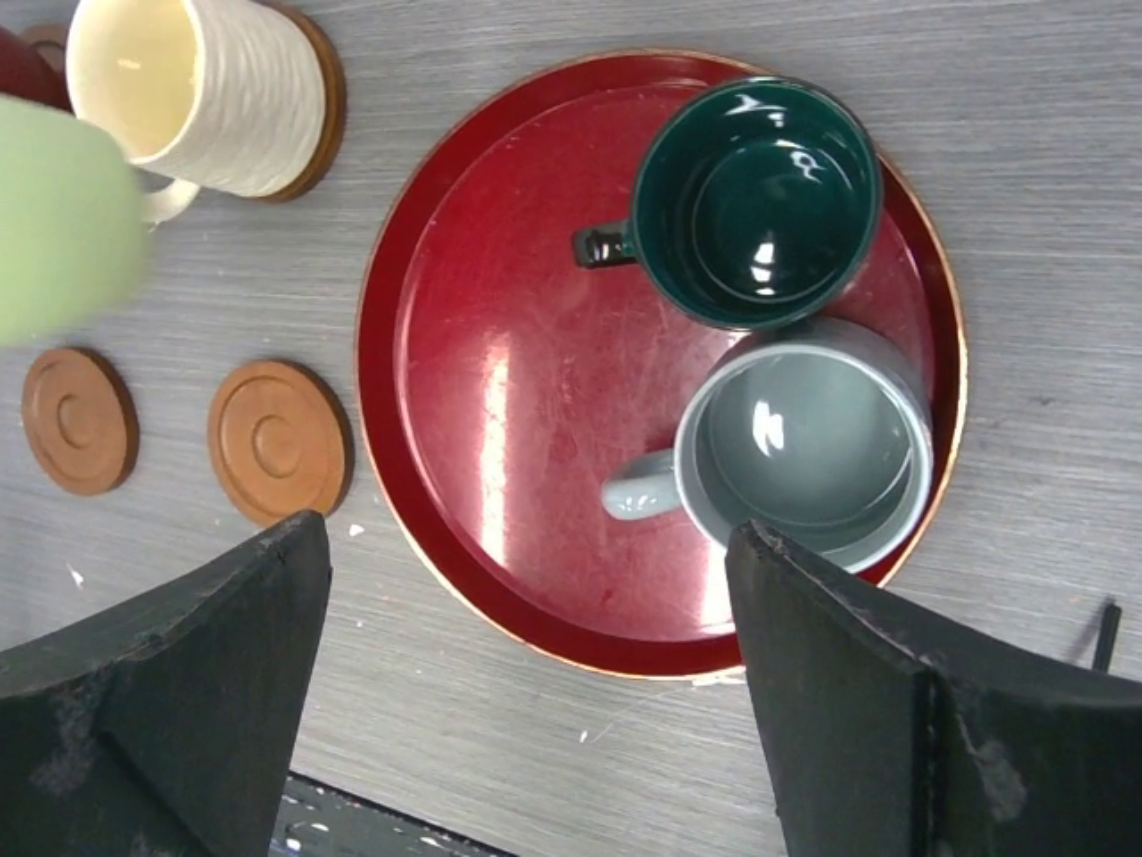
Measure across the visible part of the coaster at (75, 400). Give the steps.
Physical size ~ 10.6 cm
Edge pixels: (63, 348), (96, 493)
Size in pixels = sqrt((96 - 63)**2 + (493 - 348)**2) = 149 px
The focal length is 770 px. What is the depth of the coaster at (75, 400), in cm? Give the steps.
Depth = focal length * physical size / size in pixels = 770 * 10.6 / 149 = 54.8 cm
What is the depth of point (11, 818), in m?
0.061
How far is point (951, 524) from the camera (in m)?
0.349
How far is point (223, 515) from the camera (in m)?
0.527
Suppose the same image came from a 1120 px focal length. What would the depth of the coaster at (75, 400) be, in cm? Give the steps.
Depth = focal length * physical size / size in pixels = 1120 * 10.6 / 149 = 79.7 cm
